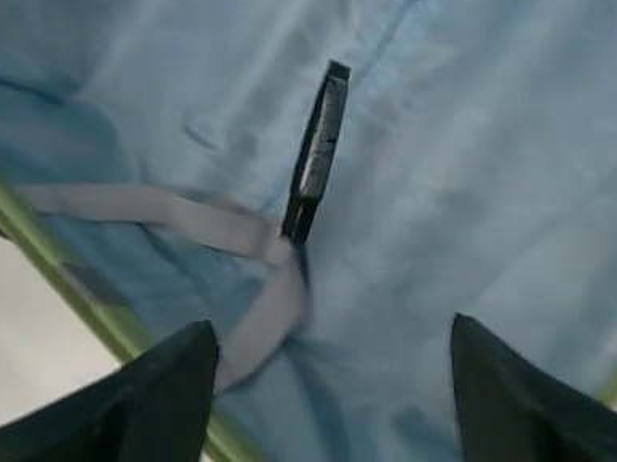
Who's farther from the camera here, the spot at pixel (181, 253) or the spot at pixel (16, 430)? Answer: Comparing the spot at pixel (181, 253) with the spot at pixel (16, 430), the object at greater depth is the spot at pixel (181, 253).
Who's farther from the camera here, the spot at pixel (350, 103) or the spot at pixel (334, 437)? Answer: Comparing the spot at pixel (350, 103) with the spot at pixel (334, 437), the object at greater depth is the spot at pixel (350, 103).
Who's farther from the camera here, the spot at pixel (101, 167) or the spot at pixel (552, 338)? Answer: Comparing the spot at pixel (101, 167) with the spot at pixel (552, 338), the object at greater depth is the spot at pixel (101, 167).
Measure how far the spot at pixel (350, 103) and the spot at pixel (16, 430) are from each other. I need it in metres. Round it. Answer: The Euclidean distance from the spot at pixel (350, 103) to the spot at pixel (16, 430) measures 0.34 m.
does the spot at pixel (334, 163) exceed 0.69 m in distance from the camera Answer: No
If I drew a straight line from the spot at pixel (101, 167) to the spot at pixel (552, 338), how long would it be? I need it in metres. Round it. Answer: The distance from the spot at pixel (101, 167) to the spot at pixel (552, 338) is 0.30 m.
